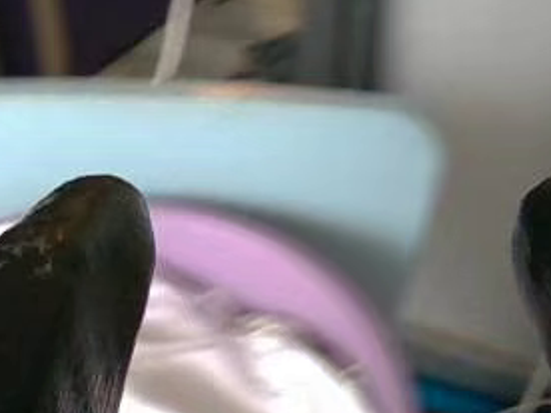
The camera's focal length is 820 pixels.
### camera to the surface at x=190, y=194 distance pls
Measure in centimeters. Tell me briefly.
I'd say 49.6 cm.

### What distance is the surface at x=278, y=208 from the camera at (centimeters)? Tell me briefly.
Maybe 49.8 cm.

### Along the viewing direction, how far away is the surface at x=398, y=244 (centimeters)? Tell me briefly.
Around 50.8 cm.

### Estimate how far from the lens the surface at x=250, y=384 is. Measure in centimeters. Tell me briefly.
The surface at x=250, y=384 sits about 41.4 cm away.

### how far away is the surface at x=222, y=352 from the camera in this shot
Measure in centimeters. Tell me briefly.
43.0 cm from the camera.

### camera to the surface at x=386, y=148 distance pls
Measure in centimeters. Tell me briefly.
I'd say 47.3 cm.

